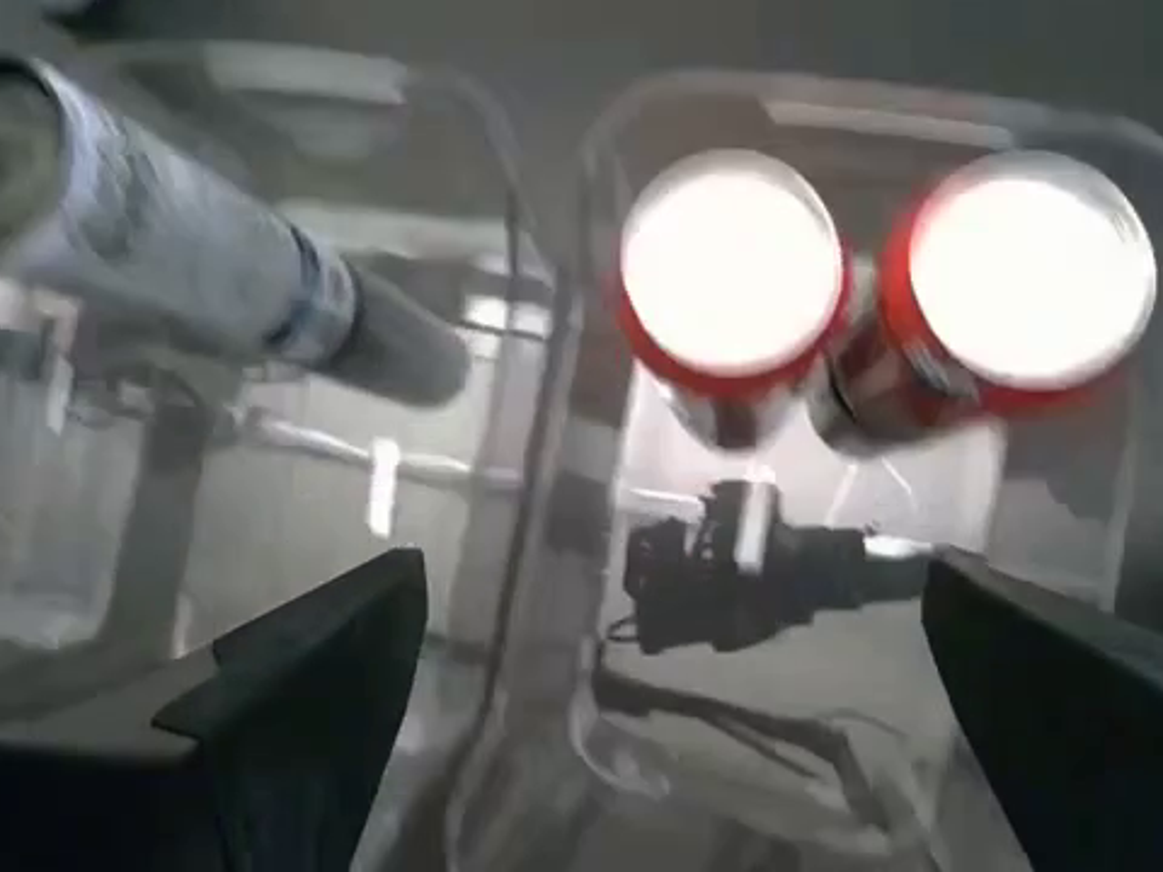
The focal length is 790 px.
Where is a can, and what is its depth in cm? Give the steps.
Location: (1001, 318)
Edge pixels: (947, 180), (1000, 414)
Span in pixels = √((1000 − 947)² + (414 − 180)²) = 240 px
Actual span ≈ 6.1 cm
Depth = focal length × actual span / span in pixels = 790 × 6.1 / 240 = 20.1 cm
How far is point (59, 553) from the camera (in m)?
0.37
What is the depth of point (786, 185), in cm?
20.3
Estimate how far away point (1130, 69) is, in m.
0.31
